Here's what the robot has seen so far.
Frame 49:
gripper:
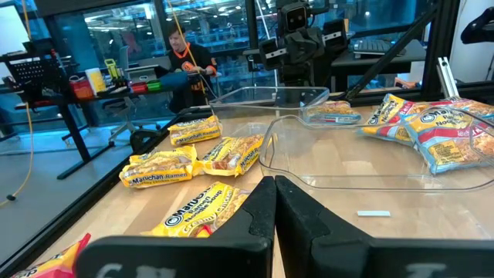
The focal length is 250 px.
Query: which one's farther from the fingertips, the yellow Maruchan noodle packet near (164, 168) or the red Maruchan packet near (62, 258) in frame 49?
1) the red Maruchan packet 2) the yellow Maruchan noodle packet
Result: 2
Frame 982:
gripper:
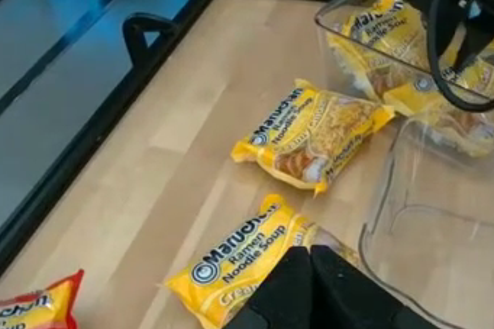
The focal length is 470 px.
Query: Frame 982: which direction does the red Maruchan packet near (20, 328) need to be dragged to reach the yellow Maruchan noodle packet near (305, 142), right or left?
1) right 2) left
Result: 1
